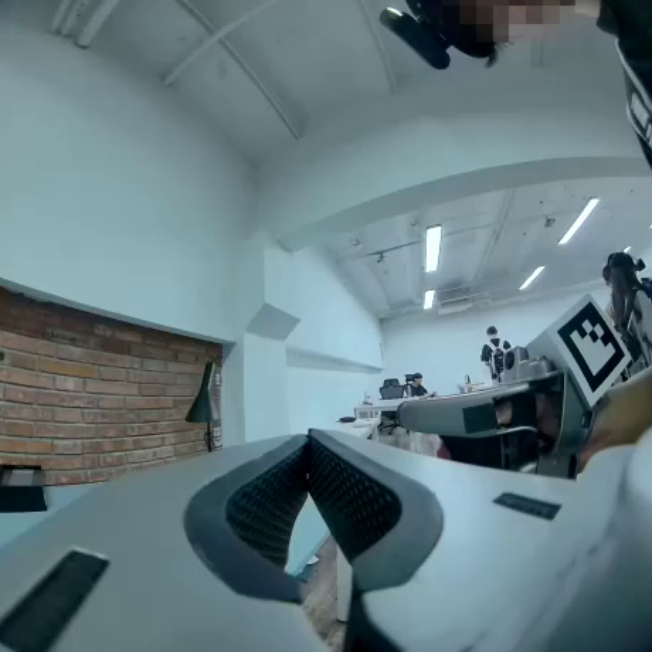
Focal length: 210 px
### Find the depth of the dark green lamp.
29.3 inches

